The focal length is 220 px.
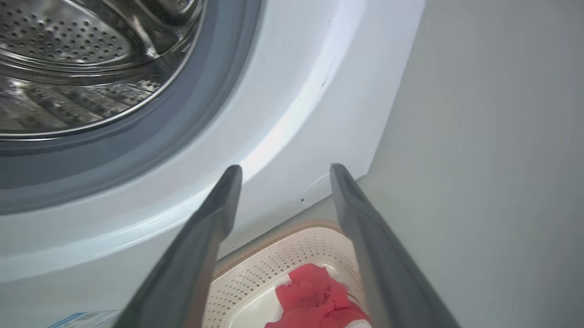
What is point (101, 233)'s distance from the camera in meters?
0.238

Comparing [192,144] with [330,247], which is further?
[330,247]

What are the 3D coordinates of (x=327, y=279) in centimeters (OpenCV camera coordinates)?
(6.5, 21.3, 38.5)

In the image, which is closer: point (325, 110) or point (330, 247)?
point (325, 110)

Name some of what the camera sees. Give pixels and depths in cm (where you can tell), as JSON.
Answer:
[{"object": "clothes", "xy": [320, 296]}, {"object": "basket", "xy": [273, 259], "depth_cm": 35.7}]

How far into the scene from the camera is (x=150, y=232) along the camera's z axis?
255mm

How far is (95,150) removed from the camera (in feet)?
0.665

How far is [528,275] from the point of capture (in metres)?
0.359

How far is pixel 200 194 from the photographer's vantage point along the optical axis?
26.4 centimetres

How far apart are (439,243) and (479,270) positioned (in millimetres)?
74

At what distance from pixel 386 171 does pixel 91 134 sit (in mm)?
504

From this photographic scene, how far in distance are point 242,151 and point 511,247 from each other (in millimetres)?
505

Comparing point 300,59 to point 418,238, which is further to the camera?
point 418,238

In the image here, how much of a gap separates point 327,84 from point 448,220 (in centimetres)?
39.6

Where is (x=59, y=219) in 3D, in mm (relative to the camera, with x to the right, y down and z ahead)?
(-219, 60, 204)

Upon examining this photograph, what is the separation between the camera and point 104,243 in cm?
23.9

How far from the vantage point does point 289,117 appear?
0.775 feet

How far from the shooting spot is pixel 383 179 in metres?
0.491
